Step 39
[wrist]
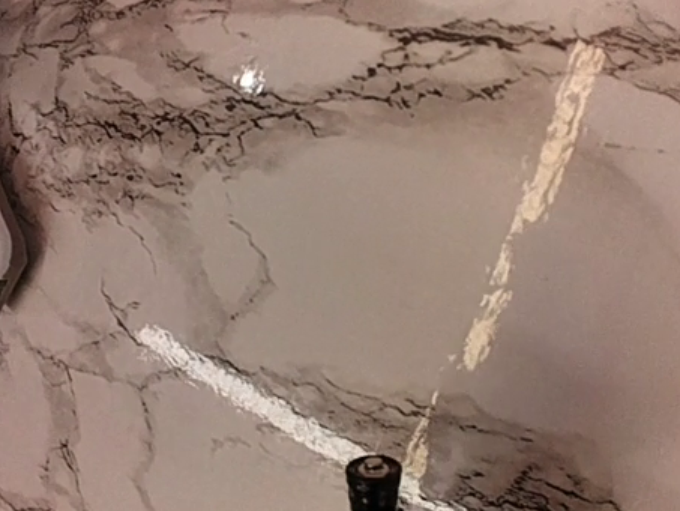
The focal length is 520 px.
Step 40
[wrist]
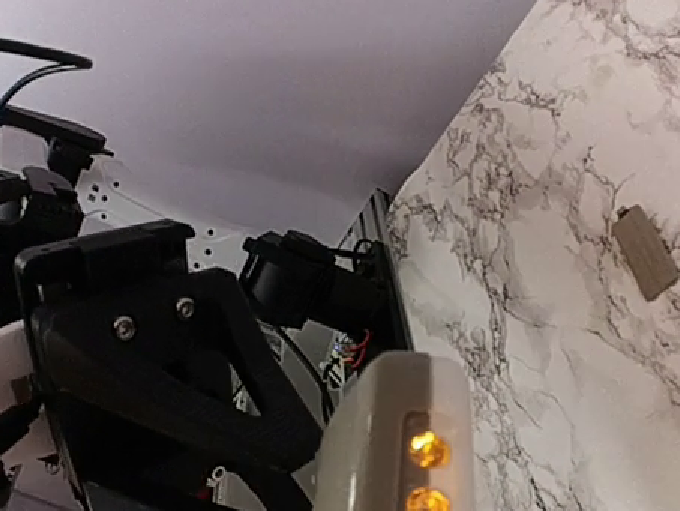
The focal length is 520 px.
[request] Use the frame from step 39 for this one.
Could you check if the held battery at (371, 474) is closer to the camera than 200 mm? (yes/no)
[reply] Yes
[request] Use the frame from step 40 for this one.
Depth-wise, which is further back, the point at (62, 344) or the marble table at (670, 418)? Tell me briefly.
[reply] The marble table at (670, 418), I'd say.
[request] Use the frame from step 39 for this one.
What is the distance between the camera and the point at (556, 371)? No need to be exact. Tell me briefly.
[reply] Roughly 114 mm.
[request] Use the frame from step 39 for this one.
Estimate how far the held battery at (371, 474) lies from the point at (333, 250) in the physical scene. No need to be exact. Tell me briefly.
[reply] 65 mm
